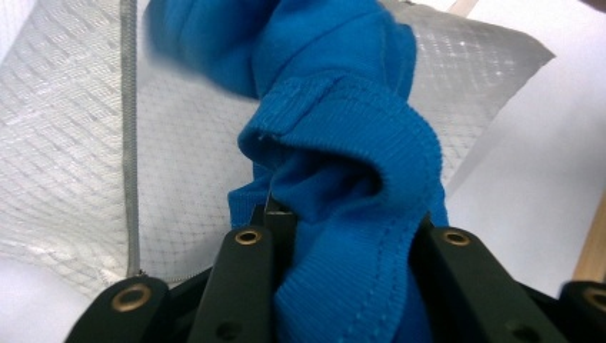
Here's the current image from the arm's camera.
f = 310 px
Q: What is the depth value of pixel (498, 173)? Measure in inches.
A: 8.2 in
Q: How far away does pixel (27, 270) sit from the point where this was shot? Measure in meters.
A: 0.158 m
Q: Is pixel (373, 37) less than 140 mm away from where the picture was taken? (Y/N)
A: Y
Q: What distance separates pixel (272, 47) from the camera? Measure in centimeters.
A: 8.3 cm
